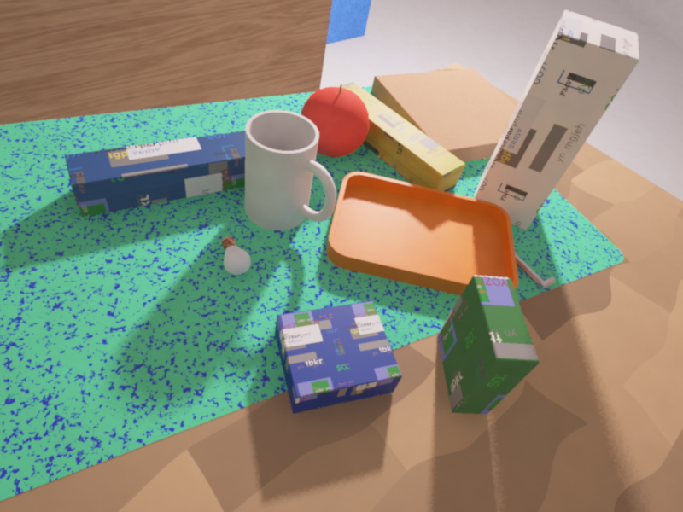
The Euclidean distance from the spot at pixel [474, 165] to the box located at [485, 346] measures 0.337 m.
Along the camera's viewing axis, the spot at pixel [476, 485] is 0.330 m out.
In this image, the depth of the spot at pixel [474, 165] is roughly 0.593 m.
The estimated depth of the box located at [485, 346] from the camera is 0.317 m.
